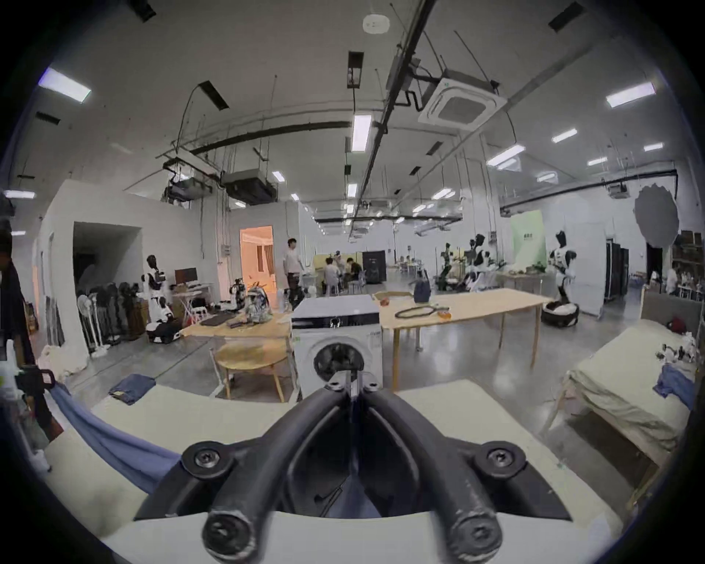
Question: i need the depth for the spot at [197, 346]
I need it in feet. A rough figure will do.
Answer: 9 ft

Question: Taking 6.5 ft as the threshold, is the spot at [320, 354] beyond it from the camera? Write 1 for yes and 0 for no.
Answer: 0

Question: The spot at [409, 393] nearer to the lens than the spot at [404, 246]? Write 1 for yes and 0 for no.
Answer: 1

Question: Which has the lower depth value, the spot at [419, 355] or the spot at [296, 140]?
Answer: the spot at [419, 355]

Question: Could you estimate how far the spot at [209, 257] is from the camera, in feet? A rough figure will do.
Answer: 17 ft

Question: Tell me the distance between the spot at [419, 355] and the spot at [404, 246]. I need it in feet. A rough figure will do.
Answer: 20 ft

